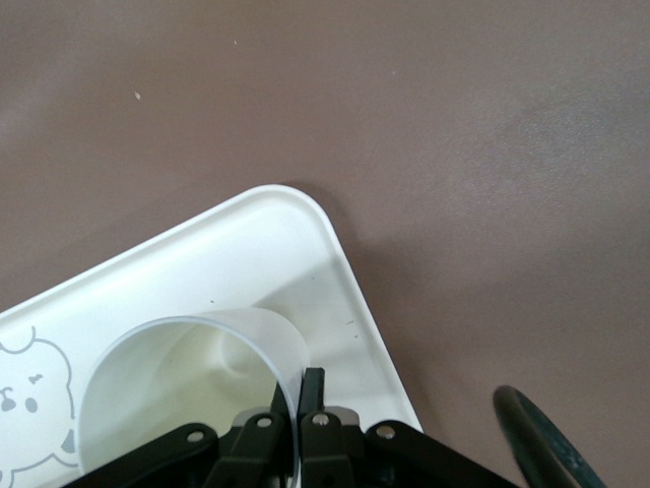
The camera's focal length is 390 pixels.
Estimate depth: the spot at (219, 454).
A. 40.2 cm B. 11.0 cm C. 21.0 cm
B.
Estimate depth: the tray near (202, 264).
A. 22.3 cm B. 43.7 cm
A.
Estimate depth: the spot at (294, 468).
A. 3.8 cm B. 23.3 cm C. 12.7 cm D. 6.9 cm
C.
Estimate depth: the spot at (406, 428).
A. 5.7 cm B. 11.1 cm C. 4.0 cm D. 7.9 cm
B.
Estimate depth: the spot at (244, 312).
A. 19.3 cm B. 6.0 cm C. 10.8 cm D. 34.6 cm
A.
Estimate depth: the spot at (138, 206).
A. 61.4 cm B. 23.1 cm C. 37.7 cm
B.
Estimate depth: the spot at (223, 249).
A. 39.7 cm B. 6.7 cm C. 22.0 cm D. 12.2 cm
C.
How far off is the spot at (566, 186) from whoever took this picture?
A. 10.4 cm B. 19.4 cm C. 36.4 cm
B.
